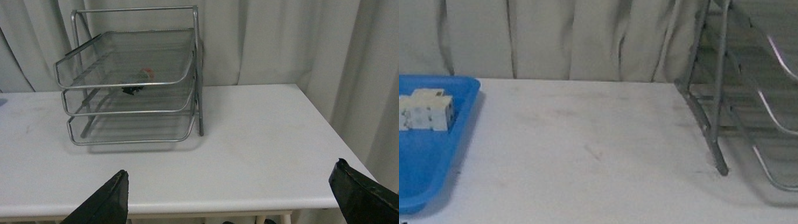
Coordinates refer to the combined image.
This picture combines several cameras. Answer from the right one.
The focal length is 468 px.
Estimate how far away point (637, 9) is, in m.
0.710
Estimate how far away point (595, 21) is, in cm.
72.0
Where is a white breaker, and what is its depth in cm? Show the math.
Pixel: (422, 110)
Opposite edges: (422, 89), (422, 130)
Size in pixels = 130 - 89 = 41 px
Physical size ≈ 6.1 cm
Depth = focal length * physical size / size in pixels = 468 * 6.1 / 41 = 69.6 cm
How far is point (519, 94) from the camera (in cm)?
76.5
